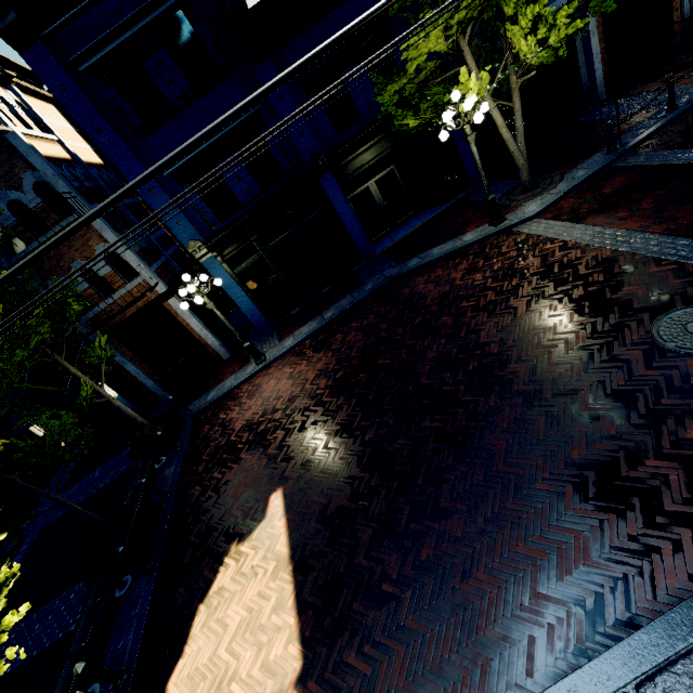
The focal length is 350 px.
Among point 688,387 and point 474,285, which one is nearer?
point 688,387

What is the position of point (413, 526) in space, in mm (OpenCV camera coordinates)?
(987, 2673, 5137)

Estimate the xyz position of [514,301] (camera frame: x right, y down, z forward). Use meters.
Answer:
(3.71, -0.99, 7.63)

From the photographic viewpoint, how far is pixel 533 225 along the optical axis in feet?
31.2

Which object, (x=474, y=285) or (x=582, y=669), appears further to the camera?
(x=474, y=285)

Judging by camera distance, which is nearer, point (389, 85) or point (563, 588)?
point (563, 588)

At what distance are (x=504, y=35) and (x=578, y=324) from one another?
7068 millimetres

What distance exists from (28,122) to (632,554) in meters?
17.9

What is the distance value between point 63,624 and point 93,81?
1359cm

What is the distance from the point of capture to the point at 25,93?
12.4 metres

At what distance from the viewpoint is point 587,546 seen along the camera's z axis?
3.93 meters

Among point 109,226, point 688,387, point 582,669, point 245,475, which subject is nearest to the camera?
point 582,669

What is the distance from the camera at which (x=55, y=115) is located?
45.0 ft

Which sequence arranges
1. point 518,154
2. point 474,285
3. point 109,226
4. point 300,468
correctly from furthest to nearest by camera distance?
point 109,226
point 518,154
point 474,285
point 300,468

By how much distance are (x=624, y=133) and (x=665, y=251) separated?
21.3ft

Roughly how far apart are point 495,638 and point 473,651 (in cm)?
28

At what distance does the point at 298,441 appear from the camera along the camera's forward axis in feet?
26.3

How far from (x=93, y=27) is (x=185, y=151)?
507 inches

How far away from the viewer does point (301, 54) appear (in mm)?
10648

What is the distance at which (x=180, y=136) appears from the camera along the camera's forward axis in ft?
35.2

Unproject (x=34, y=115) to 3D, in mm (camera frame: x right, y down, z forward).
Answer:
(-10664, -7892, 11828)

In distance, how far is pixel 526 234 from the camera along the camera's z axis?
369 inches

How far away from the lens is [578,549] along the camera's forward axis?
3.95m
